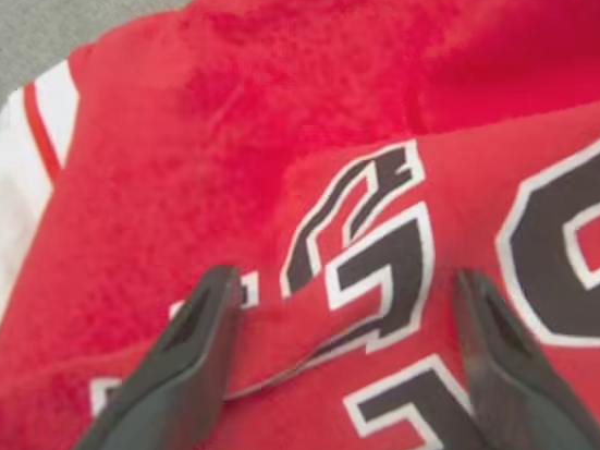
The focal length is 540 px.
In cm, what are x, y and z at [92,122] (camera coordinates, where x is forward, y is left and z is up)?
(12.6, 4.8, 2.4)

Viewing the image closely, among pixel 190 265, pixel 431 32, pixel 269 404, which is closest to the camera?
pixel 269 404

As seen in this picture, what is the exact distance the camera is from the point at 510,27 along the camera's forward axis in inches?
5.06

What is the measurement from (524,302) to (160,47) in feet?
0.35

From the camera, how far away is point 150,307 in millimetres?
109

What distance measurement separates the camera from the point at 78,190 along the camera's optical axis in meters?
0.12

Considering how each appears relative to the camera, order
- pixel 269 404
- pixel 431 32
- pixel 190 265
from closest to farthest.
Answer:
pixel 269 404 → pixel 190 265 → pixel 431 32

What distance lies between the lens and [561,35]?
5.01 inches

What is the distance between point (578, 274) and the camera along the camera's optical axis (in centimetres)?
10.4

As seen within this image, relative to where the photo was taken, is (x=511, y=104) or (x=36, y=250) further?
(x=511, y=104)

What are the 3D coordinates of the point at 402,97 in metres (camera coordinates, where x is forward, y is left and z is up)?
(0.137, -0.026, 0.033)

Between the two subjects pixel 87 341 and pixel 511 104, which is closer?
pixel 87 341

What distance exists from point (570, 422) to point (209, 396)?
53mm

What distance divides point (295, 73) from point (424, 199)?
55mm

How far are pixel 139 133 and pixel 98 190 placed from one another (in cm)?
1.7

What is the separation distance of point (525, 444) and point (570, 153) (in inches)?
2.55

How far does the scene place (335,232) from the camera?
11.0cm

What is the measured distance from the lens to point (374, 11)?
0.460ft

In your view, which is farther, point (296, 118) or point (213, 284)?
point (296, 118)

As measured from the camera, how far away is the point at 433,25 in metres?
0.14

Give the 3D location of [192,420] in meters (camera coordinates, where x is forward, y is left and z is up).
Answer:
(0.079, 0.016, -0.029)

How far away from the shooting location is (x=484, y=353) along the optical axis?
8.2cm
